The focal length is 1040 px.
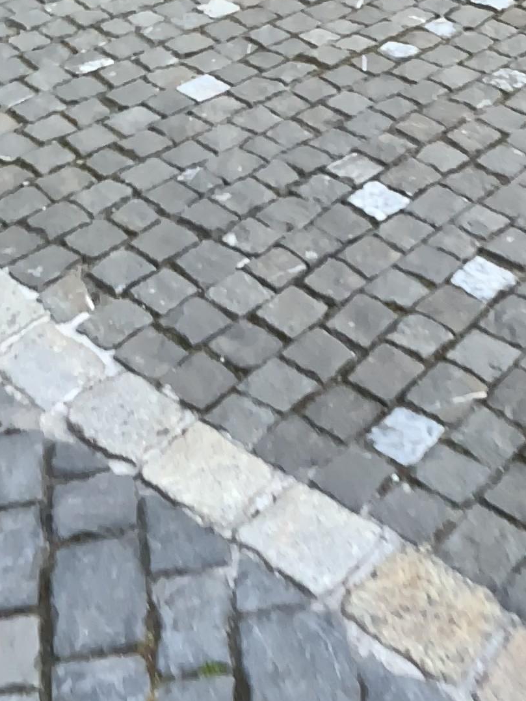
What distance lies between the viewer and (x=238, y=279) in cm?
203

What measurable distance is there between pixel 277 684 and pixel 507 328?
0.79m

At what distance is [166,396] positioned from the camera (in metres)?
1.83

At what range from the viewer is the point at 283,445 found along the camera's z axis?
67.8 inches

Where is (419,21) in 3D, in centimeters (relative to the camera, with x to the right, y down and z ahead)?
(43, -90, 280)

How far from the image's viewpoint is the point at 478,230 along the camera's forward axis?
6.83ft

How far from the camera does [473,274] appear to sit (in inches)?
78.0

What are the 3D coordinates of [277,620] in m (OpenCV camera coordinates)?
(0.02, 0.38, 1.48)

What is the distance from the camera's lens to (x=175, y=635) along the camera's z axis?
4.84 feet

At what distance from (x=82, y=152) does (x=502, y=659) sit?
5.06 ft

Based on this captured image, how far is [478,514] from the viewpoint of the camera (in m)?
1.58

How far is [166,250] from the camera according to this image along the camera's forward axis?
2.12 meters

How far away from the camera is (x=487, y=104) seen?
96.2 inches

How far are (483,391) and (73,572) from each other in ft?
2.37

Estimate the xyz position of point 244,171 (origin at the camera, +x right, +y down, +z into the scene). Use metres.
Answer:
(-0.04, -0.39, 2.30)
